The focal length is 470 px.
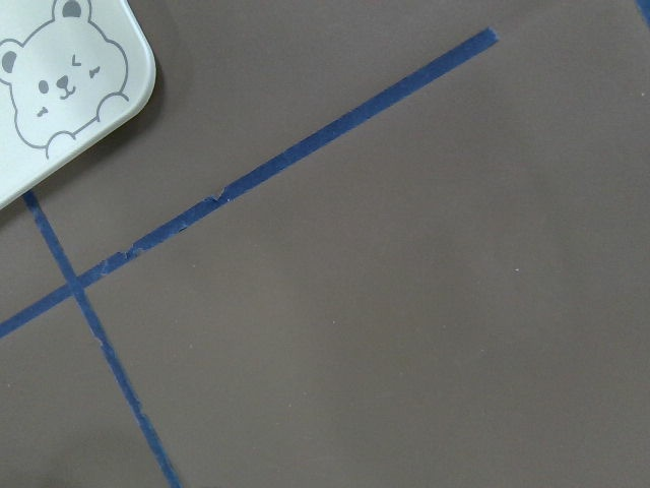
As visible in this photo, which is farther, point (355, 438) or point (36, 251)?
point (36, 251)

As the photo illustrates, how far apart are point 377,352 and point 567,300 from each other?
11.5 centimetres

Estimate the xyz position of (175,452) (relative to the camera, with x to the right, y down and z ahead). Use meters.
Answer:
(-0.109, 0.152, 0.340)

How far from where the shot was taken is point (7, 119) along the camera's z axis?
1.125ft

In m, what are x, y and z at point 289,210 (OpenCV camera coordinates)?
(-0.023, -0.020, 0.302)

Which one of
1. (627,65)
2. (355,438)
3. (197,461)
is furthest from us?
(197,461)

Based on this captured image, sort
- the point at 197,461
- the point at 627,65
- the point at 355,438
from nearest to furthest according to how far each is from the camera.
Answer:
1. the point at 627,65
2. the point at 355,438
3. the point at 197,461

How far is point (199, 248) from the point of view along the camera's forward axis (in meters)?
0.319

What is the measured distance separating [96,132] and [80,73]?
0.046 metres

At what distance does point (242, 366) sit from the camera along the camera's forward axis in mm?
320

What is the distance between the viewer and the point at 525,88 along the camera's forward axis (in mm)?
262

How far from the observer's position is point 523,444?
28.2cm

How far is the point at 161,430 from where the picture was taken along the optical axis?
1.116ft

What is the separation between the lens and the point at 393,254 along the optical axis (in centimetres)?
28.9

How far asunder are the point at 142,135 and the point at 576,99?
0.270 m

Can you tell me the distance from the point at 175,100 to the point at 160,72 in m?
0.021

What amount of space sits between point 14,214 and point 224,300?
179 mm

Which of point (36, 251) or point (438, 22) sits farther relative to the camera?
point (36, 251)

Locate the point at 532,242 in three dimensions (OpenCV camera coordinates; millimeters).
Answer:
(118, 0, 269)

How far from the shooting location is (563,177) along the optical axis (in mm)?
262

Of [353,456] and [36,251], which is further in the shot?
[36,251]

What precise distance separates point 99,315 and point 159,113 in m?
0.153

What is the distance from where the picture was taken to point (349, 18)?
0.921ft
